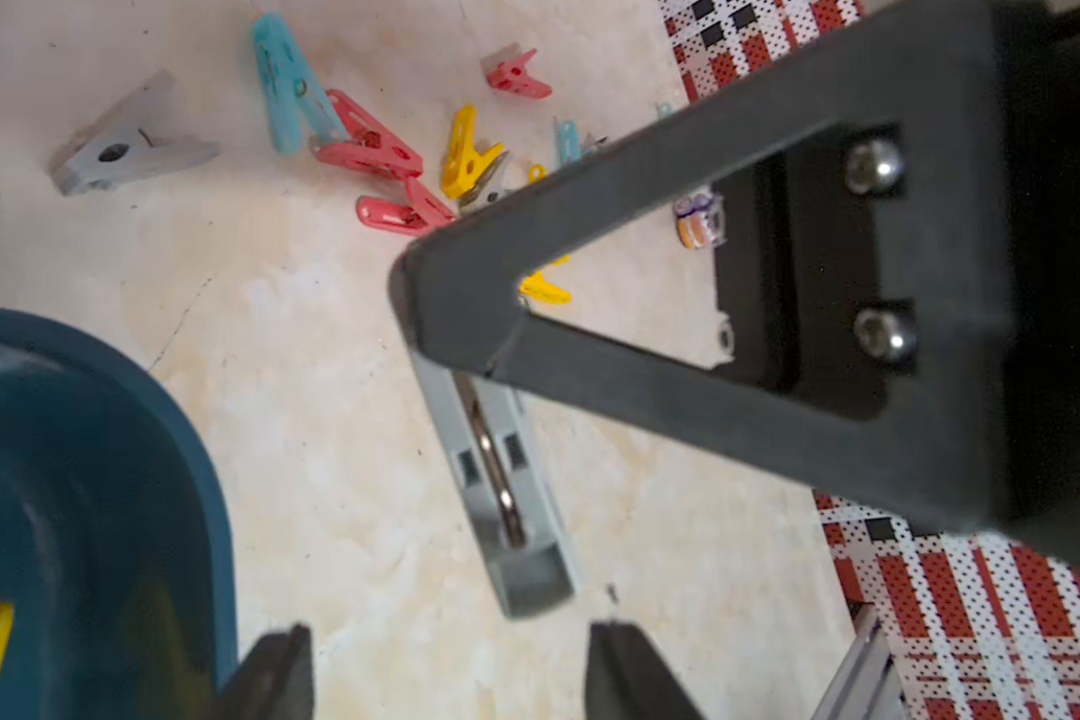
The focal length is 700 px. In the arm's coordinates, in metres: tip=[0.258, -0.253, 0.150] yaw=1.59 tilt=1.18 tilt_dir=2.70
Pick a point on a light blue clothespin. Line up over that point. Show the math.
Light blue clothespin: pixel (300, 105)
Spot straight below the gripper: (77, 674)
Offset right in the picture ≈ 0.042 m
Offset up in the picture ≈ 0.193 m
Picture right, in the arm's axes = (cos(yaw), sin(yaw)) = (cos(1.59), sin(1.59)) = (-0.019, 1.000)
Picture up, in the arm's axes = (-sin(yaw), cos(yaw)) = (-1.000, -0.019)
Move = offset right · picture right + offset up · picture up = 0.042 · (-0.019, 1.000) + 0.193 · (-1.000, -0.019) = (-0.194, 0.038) m
New position = tip + move = (0.258, -0.253) + (-0.194, 0.038) = (0.064, -0.215) m
Length of the move = √((-0.194)² + 0.038²) = 0.198 m
Already lined up (within 0.02 m)? 0.198 ≥ 0.02, so no
